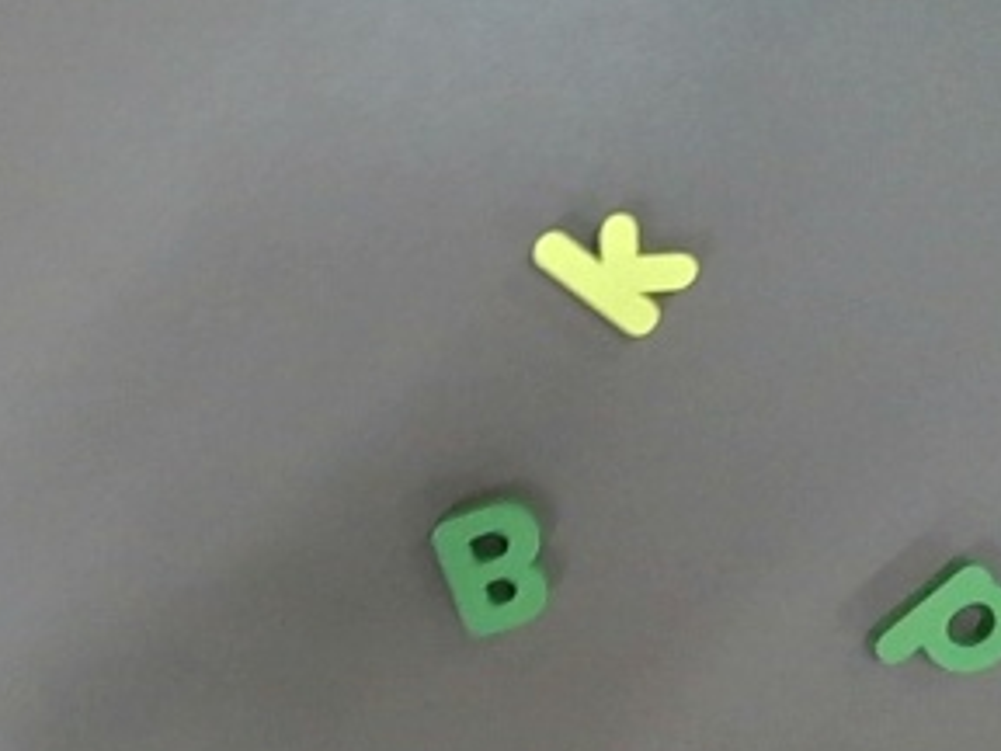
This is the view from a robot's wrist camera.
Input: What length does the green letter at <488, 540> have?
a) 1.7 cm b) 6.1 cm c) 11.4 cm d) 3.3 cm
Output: d)
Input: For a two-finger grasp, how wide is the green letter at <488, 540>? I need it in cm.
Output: 2.3 cm
